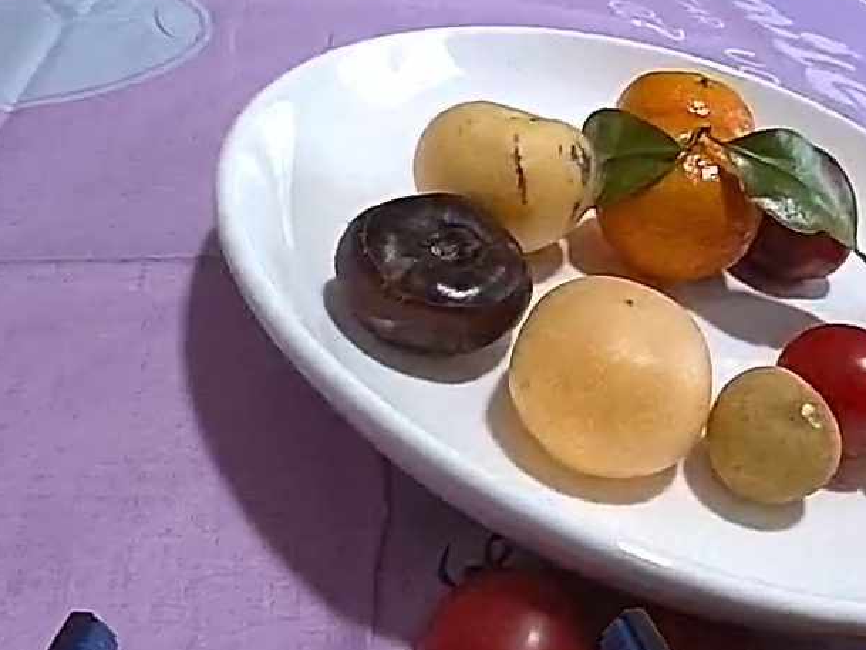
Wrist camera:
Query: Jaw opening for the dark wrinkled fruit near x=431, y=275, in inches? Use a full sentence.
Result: The dark wrinkled fruit near x=431, y=275 is approximately 1.6 in in width.
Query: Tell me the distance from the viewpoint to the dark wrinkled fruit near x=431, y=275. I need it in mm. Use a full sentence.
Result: The camera sees the dark wrinkled fruit near x=431, y=275 at a depth of 184 mm.
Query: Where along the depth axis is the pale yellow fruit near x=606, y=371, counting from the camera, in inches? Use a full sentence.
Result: From the lens, the pale yellow fruit near x=606, y=371 is about 6.3 in away.
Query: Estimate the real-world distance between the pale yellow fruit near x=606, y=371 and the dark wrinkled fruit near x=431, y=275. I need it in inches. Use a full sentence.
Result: Going straight from the pale yellow fruit near x=606, y=371 to the dark wrinkled fruit near x=431, y=275 covers 1.8 in.
